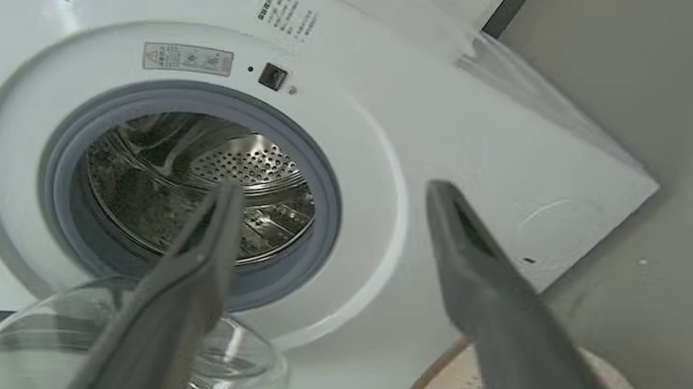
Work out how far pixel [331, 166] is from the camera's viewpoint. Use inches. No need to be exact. Seen from the camera, pixel [331, 166] lies at a depth of 20 in.
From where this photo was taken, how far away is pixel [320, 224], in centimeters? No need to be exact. Measured from the camera, pixel [320, 224] is 56 cm away.
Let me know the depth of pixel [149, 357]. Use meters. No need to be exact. From where the picture was taken, pixel [149, 357] is about 0.07 m away.
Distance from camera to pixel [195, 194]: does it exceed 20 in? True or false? True
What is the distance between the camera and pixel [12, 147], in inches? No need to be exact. Pixel [12, 147] is at a depth of 19 in.
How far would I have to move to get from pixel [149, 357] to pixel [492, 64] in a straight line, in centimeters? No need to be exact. Measured point to point, pixel [149, 357] and pixel [492, 64] are 58 cm apart.
